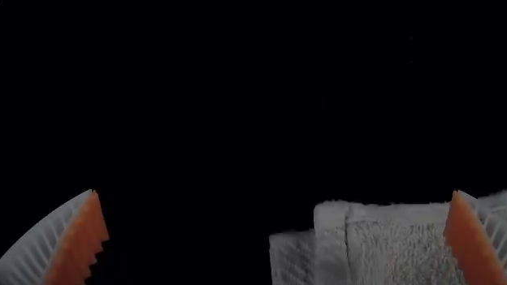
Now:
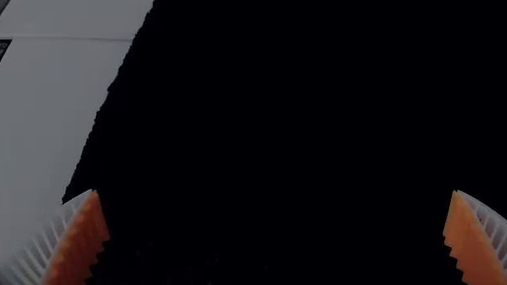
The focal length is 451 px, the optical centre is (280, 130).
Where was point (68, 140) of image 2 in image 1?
out of view
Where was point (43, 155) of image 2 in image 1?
out of view
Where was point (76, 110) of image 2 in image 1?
out of view
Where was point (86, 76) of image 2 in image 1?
out of view
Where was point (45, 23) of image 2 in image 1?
out of view
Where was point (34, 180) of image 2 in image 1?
out of view
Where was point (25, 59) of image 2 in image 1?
out of view
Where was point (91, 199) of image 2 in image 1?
on the gripper
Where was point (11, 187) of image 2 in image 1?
out of view
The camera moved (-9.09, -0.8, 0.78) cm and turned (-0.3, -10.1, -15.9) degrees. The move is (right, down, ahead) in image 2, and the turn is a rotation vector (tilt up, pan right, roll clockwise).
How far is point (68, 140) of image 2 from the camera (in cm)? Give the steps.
In image 1: out of view, so can't triangulate
Depth ≈ 26.6 cm
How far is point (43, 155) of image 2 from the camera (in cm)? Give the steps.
In image 1: out of view, so can't triangulate
Depth ≈ 26.2 cm
